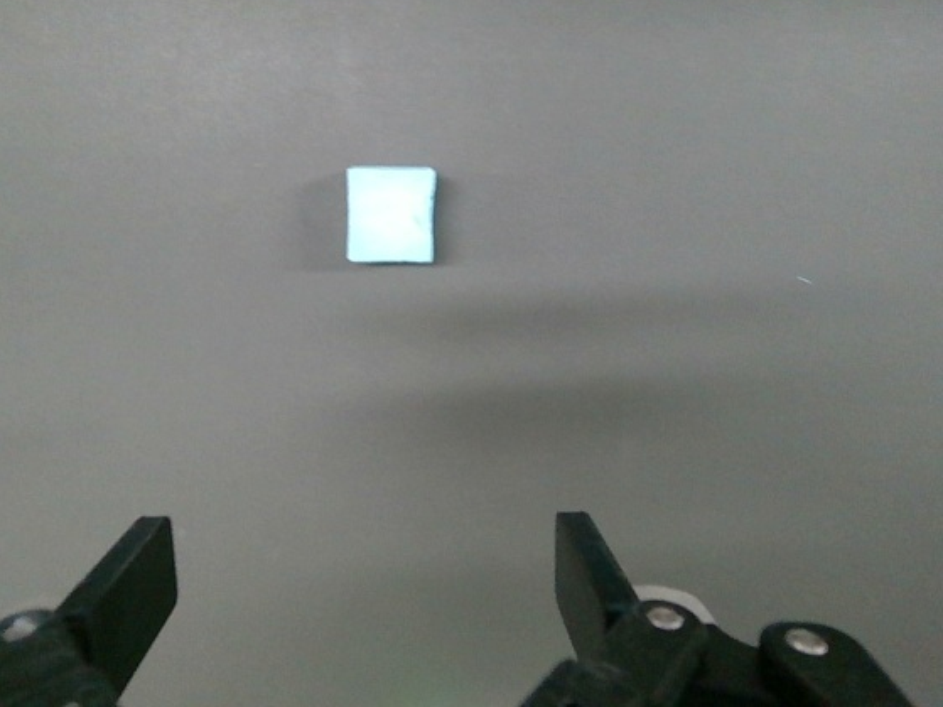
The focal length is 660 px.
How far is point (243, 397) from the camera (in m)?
0.53
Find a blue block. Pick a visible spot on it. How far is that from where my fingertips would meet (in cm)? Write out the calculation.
Where the fingertips would meet: at (367, 556), depth ≈ 16.4 cm
Blue block: at (390, 199), depth ≈ 44.6 cm
Ahead = object depth − fingertip depth = 44.6 − 16.4 = 28.2 cm
Right of the fingertips ≈ -0.2 cm
Down from the fingertips ≈ -13.7 cm
Total distance = √(ahead² + right² + down²) = √(28.2² + (-0.2)² + (-13.7)²) = 31.4 cm
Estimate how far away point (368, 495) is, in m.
0.55
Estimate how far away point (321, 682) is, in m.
0.59
